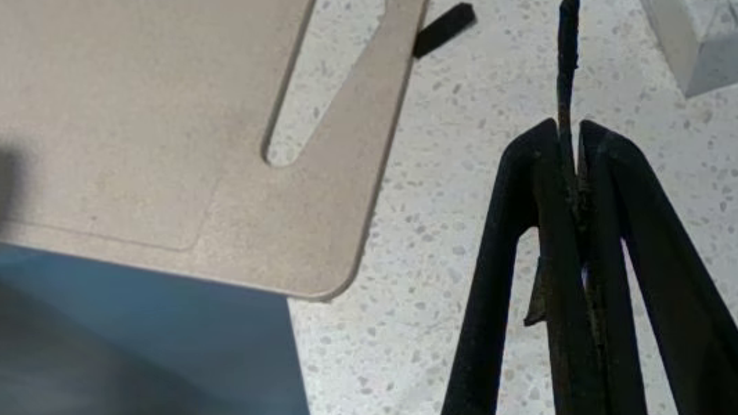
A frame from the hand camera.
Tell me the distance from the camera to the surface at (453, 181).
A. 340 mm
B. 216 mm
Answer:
A
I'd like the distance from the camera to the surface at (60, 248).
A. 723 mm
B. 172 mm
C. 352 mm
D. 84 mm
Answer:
C
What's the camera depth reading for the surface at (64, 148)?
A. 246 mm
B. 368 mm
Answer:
B
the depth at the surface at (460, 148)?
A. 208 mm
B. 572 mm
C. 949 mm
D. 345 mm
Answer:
D
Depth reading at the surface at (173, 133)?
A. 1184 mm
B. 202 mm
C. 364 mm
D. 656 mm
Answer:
C
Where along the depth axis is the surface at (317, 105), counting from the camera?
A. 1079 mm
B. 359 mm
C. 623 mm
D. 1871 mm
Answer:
B
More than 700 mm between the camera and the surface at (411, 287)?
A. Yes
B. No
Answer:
B
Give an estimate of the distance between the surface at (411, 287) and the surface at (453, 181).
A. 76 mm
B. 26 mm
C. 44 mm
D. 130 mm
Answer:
C
